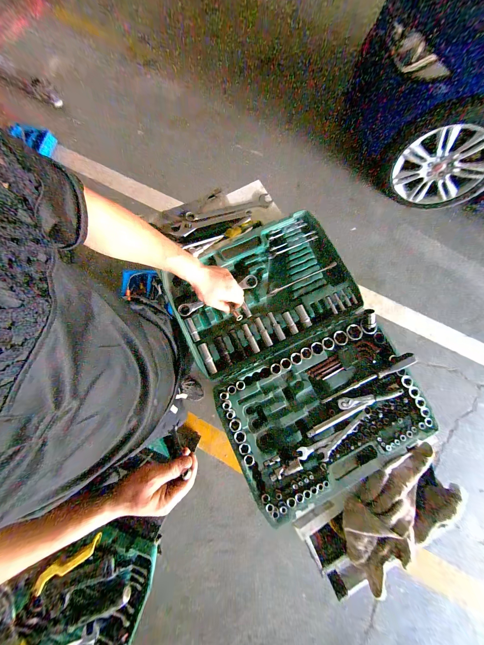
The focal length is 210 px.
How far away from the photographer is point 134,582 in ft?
1.319

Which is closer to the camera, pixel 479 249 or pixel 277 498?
pixel 277 498

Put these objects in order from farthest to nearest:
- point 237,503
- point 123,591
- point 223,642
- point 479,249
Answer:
point 479,249, point 237,503, point 223,642, point 123,591

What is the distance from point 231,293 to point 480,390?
1.691 m

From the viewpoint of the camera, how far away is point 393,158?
3.953ft

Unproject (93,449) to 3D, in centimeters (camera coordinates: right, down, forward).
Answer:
(-17.5, 15.0, 24.3)

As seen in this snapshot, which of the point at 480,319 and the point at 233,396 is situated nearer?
the point at 233,396

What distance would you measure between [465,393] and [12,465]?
73.69 inches

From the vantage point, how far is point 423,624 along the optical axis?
1.082m

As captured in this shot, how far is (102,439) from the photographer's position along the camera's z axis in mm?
252

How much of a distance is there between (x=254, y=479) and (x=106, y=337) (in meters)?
0.409

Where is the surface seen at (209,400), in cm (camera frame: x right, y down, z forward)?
(-19.2, 46.4, 122.4)

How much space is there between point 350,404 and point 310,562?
1.558 metres

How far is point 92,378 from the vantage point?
0.744 feet

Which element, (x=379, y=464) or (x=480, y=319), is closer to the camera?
(x=379, y=464)

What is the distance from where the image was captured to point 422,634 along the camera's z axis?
41.43 inches

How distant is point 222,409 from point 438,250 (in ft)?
5.610

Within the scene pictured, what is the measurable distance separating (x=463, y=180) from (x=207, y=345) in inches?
65.47

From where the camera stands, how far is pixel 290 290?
0.533 metres

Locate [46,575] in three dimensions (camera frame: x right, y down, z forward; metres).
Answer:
(-0.354, 0.458, 0.373)

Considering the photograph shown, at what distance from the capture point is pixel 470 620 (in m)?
1.064

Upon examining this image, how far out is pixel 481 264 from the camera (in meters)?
1.264

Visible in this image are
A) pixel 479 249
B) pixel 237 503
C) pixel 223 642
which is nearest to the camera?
pixel 223 642
